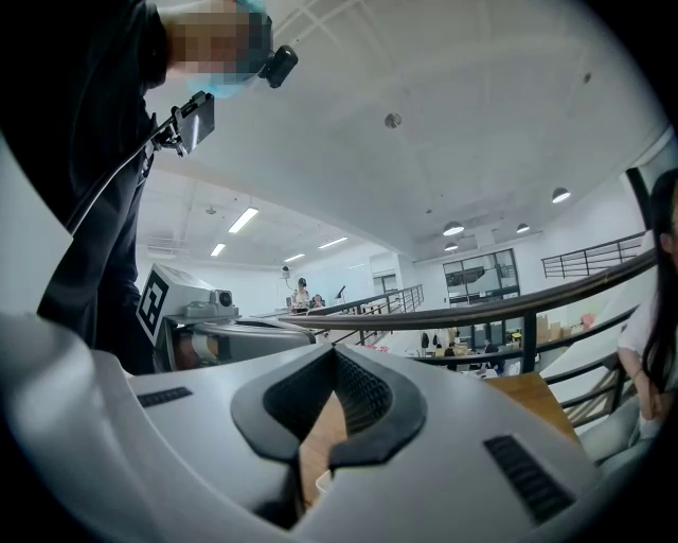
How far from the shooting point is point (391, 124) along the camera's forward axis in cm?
140.0

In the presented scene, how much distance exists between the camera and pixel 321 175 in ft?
6.667

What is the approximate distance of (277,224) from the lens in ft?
16.643

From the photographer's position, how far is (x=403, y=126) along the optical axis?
2.024 m

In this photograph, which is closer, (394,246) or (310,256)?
(394,246)

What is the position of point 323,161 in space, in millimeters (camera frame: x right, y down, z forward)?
(-186, -1570, 2120)

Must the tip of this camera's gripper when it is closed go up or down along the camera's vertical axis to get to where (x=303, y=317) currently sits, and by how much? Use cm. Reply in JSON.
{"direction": "down", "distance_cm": 32.0}

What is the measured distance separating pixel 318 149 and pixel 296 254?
572.2cm

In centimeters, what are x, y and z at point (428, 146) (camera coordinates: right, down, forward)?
(178.0, -233.3, 240.8)

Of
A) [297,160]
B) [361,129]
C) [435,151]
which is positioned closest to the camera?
[297,160]

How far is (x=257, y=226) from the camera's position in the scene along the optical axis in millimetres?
4968

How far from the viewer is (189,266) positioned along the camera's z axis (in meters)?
4.909

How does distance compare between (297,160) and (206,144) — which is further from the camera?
(297,160)

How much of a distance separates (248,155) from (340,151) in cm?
189.3

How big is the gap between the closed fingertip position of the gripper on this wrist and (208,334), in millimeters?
121

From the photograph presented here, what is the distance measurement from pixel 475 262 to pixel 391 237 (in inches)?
195.00

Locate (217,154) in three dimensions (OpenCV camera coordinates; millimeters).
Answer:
(-954, -915, 954)

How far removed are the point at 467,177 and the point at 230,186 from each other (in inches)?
198.17

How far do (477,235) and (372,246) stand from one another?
4.102 meters

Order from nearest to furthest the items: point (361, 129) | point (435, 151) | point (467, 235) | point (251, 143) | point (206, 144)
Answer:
1. point (206, 144)
2. point (251, 143)
3. point (361, 129)
4. point (435, 151)
5. point (467, 235)

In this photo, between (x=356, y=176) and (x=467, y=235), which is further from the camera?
(x=467, y=235)

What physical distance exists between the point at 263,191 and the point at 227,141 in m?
0.574

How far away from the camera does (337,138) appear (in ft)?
7.306

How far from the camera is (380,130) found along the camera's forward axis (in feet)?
6.979

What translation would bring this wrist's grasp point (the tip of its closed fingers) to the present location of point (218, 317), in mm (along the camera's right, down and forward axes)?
(-137, 8, 60)

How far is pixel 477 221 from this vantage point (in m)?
4.995

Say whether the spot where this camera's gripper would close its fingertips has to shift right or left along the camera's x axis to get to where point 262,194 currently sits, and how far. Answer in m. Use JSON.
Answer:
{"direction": "left", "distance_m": 0.723}
